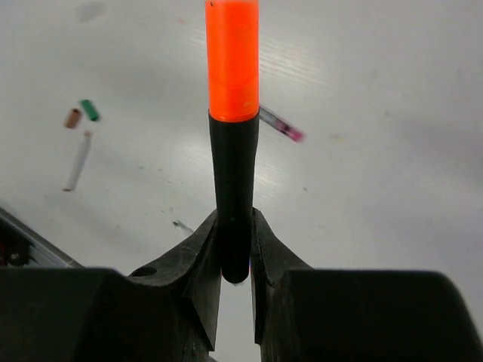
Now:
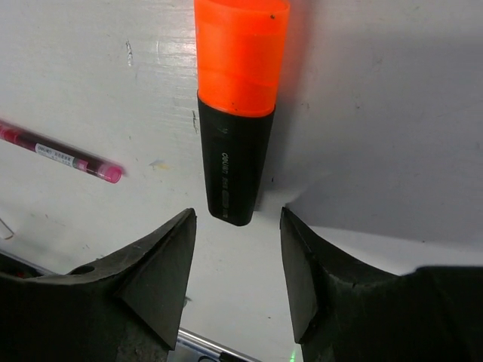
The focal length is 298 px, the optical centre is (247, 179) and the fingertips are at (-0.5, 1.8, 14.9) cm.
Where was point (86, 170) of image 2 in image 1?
[281, 128]
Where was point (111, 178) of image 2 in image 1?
[297, 136]
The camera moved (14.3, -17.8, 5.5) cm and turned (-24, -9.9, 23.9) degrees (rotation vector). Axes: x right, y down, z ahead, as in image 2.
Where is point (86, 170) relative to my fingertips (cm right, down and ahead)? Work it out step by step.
Match in image 1: (281, 128)
Lens distortion: small
Corrected for the turn = (281, 128) rotated by (24, 9.9, -23.9) degrees = (286, -45)
Parallax in y = -45 - 170 = -215 px
Pixels from centre = -45 - 179 = -224 px
Depth = (focal length · move down - pixels from centre · move ahead) / parallax = (298 · (-17.8) - (-224) · 5.5) / (-215) = (-5304.4 - (-1232)) / (-215) = -4072.4 / (-215) = 18.9 cm
Right of the camera = (x - centre x) · depth / focal length = (86 - 247) · 18.9 / 298 = -10.2 cm
Down from the camera = (y - centre y) · depth / focal length = (170 - 179) · 18.9 / 298 = -0.6 cm
From the fingertips = (right, down, depth) - fingertips = (-10.2, -0.6, 18.9) - (-0.5, 1.8, 14.9) = (-9.7, -2.4, 4.0) cm
Is that point where the fingertips would close? no
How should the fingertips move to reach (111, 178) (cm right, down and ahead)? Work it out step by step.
Match in image 1: (297, 136)
Lens distortion: small
Corrected for the turn = (297, 136) rotated by (24, 9.9, -23.9) degrees = (309, -45)
Parallax in y = -45 - 178 = -223 px
Pixels from centre = -45 - 179 = -224 px
Depth = (focal length · move down - pixels from centre · move ahead) / parallax = (298 · (-17.8) - (-224) · 5.5) / (-223) = (-5304.4 - (-1232)) / (-223) = -4072.4 / (-223) = 18.3 cm
Right of the camera = (x - centre x) · depth / focal length = (111 - 247) · 18.3 / 298 = -8.4 cm
Down from the camera = (y - centre y) · depth / focal length = (178 - 179) · 18.3 / 298 = -0.1 cm
From the fingertips = (right, down, depth) - fingertips = (-8.4, -0.1, 18.3) - (-0.5, 1.8, 14.9) = (-7.9, -1.9, 3.4) cm
Is that point where the fingertips would close? no
